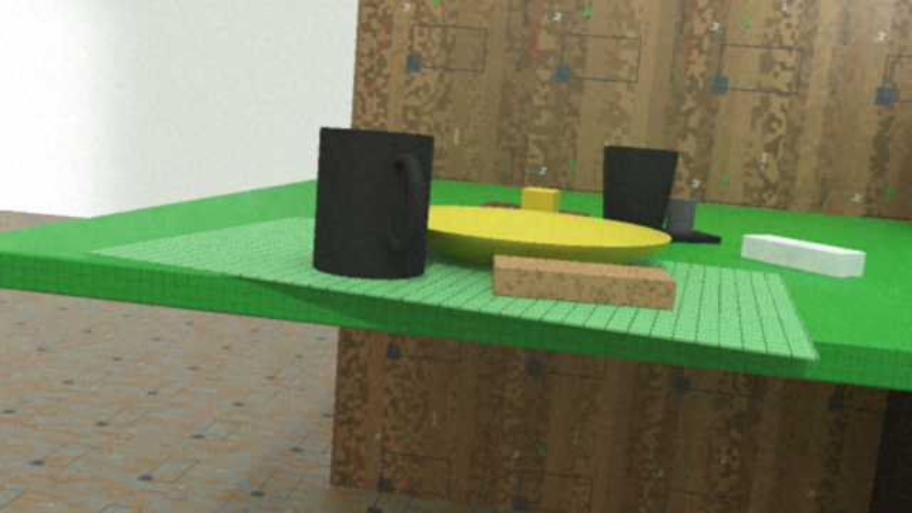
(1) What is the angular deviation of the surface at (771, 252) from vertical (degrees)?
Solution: 0
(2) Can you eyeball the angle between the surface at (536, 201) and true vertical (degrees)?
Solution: 0
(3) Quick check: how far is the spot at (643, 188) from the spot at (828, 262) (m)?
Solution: 0.197
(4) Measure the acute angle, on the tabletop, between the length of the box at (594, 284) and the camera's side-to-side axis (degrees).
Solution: 2
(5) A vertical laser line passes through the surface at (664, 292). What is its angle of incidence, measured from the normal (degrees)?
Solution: 90
